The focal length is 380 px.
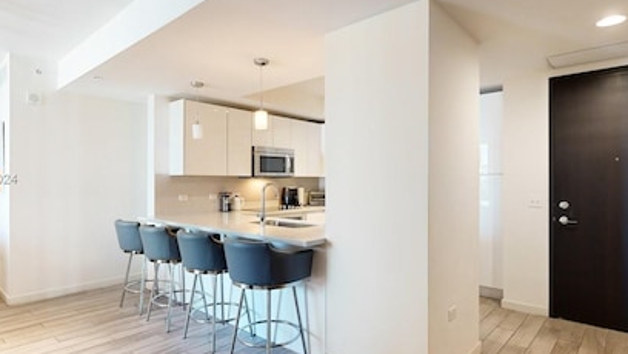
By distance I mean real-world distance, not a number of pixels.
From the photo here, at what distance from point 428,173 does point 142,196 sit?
4303 millimetres

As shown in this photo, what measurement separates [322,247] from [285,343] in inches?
32.0

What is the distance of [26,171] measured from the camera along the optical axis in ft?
13.9

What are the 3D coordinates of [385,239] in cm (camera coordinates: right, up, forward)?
(45, -39, 239)

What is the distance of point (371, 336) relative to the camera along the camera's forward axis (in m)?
2.46

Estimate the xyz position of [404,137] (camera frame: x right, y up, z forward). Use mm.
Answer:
(546, 237, 2307)

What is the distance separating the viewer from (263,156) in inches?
206

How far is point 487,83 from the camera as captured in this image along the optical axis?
160 inches

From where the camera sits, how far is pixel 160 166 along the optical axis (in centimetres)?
452

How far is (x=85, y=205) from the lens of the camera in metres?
4.72

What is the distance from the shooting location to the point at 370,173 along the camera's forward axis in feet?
8.09

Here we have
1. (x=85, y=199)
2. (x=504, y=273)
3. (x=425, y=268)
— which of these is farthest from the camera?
(x=85, y=199)

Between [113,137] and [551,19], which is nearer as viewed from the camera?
[551,19]

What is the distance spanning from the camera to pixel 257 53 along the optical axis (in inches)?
123

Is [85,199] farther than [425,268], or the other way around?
[85,199]

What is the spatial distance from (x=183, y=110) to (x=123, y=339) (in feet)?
8.09

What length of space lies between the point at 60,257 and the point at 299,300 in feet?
10.8

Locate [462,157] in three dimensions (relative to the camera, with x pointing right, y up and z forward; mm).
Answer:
(1035, 133, 2652)

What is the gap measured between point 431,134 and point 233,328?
8.12 ft

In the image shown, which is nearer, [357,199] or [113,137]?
[357,199]

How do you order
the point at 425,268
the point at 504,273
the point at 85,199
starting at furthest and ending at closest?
1. the point at 85,199
2. the point at 504,273
3. the point at 425,268

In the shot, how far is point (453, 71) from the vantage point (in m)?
2.51

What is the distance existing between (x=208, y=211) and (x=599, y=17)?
440cm
